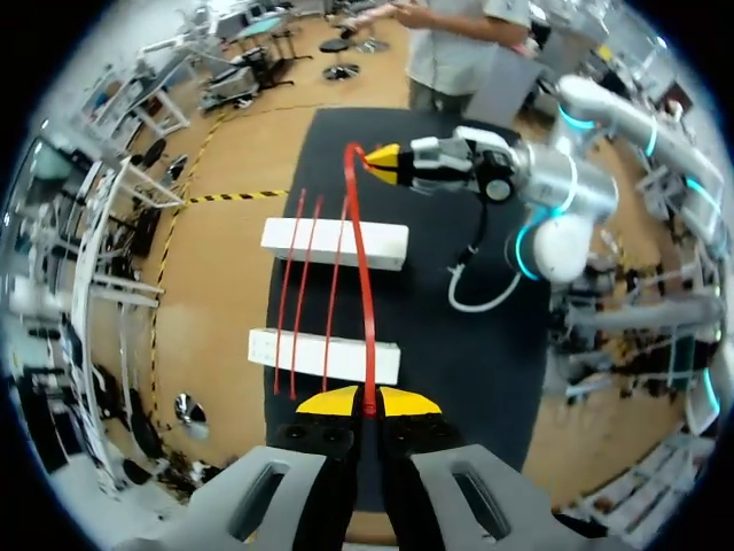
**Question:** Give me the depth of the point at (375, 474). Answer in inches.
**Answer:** About 17.9 in.

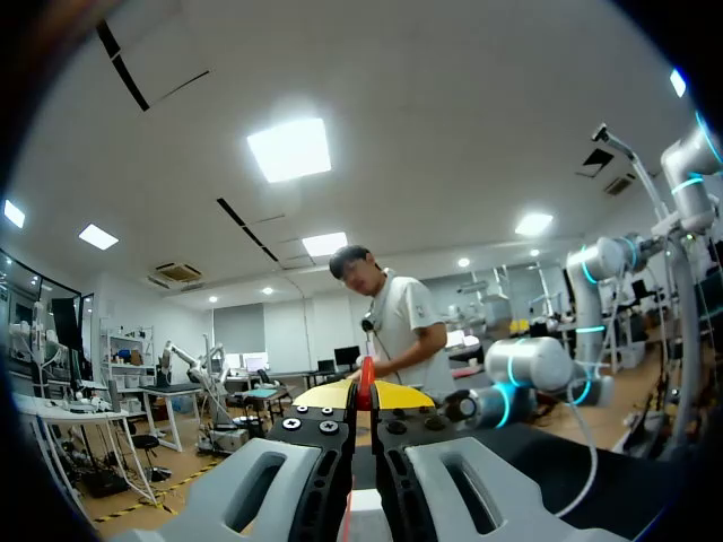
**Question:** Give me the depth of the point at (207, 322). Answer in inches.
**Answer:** About 207.2 in.

